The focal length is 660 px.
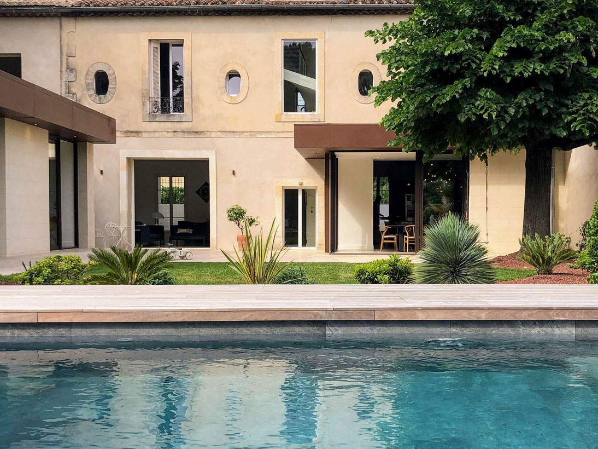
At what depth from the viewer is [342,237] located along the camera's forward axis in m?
20.9

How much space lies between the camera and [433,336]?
5.97 m

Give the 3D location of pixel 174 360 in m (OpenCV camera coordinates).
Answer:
(-1.05, 1.14, 5.50)

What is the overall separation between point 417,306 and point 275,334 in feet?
4.38

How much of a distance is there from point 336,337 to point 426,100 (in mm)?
7582

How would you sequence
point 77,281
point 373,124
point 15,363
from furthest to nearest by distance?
point 373,124, point 77,281, point 15,363

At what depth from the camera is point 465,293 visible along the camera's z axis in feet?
23.9

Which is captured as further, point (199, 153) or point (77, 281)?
point (199, 153)

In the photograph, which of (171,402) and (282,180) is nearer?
(171,402)

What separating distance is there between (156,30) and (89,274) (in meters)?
11.9

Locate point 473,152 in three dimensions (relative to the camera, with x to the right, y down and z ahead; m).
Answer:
(3.75, -1.55, 14.24)

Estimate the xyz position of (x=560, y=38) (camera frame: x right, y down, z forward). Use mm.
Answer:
(4477, -3191, 11319)

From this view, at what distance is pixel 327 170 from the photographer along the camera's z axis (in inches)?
745

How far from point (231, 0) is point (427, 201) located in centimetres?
868

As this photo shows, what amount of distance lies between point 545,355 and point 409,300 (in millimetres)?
1403

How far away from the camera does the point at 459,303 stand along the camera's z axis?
6.37 m

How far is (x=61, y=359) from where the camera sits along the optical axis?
18.1 ft

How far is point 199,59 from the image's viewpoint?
20339 mm

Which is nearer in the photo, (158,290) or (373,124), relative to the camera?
(158,290)

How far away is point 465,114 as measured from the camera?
11.8m

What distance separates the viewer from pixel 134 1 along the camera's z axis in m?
20.1

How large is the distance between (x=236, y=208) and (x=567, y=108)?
10127mm

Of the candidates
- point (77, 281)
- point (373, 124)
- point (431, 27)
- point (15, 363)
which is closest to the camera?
point (15, 363)
